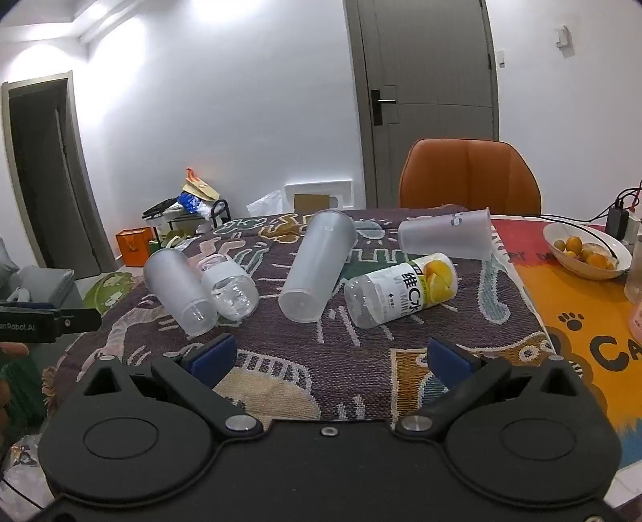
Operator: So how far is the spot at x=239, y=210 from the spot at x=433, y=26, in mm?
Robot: 1843 mm
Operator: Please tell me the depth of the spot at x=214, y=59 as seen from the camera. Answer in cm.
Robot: 158.7 cm
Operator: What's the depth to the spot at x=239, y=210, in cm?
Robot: 211.0 cm
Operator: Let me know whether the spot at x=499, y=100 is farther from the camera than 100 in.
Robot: no
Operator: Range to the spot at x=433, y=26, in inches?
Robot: 51.2 in
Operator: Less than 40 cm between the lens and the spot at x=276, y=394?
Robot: yes
